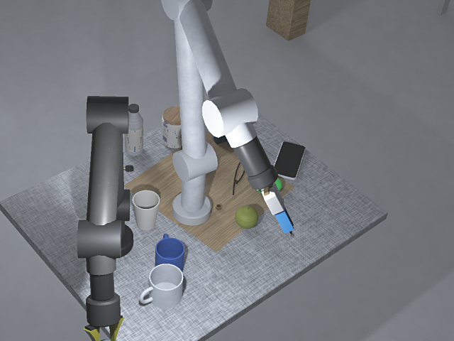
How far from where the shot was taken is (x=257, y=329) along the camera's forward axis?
2899 mm

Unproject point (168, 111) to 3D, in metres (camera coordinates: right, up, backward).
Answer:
(-0.180, 0.182, -2.345)

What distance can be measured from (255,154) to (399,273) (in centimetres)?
168.5

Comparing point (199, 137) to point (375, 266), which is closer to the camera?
point (199, 137)

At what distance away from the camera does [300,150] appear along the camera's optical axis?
2.42 meters

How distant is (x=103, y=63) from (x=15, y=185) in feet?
3.23

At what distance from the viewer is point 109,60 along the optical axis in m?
4.07

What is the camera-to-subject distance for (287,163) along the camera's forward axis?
236.8cm

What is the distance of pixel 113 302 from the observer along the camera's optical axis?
1.66 metres

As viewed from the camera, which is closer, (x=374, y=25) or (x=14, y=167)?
(x=14, y=167)

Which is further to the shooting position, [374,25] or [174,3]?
[374,25]

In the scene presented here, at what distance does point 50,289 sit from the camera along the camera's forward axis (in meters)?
2.96

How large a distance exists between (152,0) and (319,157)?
157.6 cm

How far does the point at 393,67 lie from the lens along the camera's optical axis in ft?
13.92

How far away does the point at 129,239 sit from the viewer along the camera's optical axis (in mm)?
2054

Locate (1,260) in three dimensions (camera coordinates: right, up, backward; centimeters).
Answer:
(-89.9, -35.7, -304.0)

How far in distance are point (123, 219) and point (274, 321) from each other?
1.16 meters
